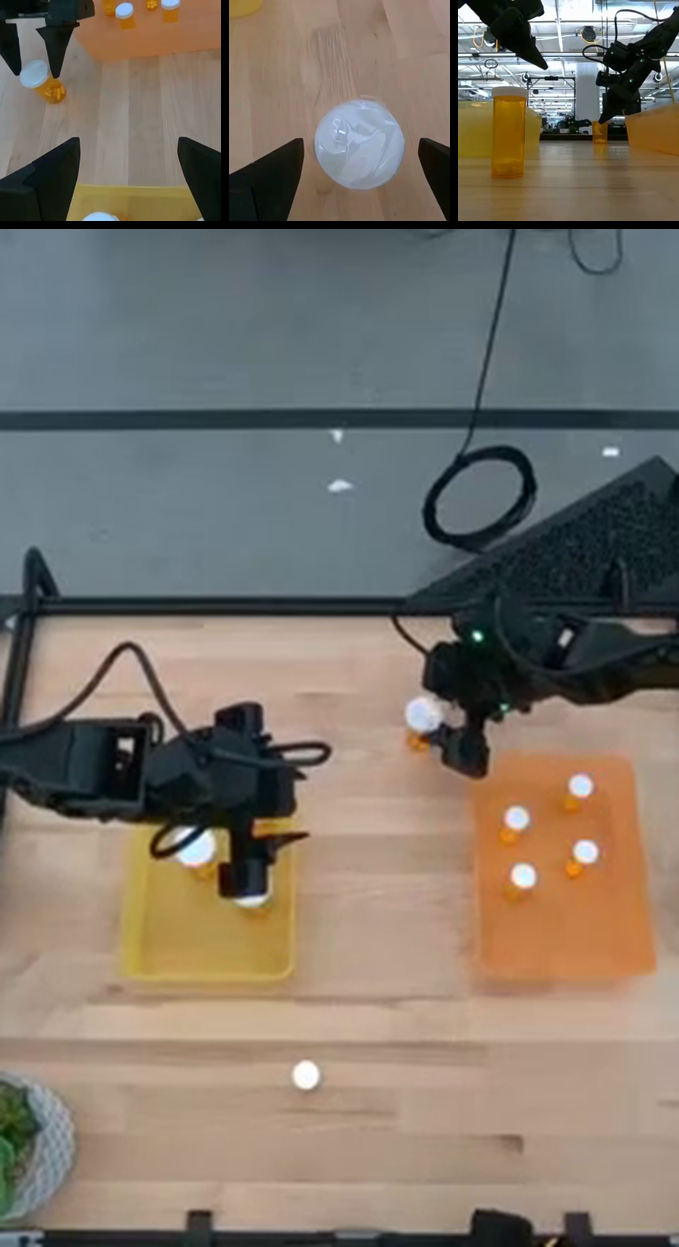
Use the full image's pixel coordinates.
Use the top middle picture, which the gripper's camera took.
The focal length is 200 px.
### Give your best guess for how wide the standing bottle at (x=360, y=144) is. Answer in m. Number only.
0.044

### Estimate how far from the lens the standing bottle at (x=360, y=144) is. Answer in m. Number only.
0.099

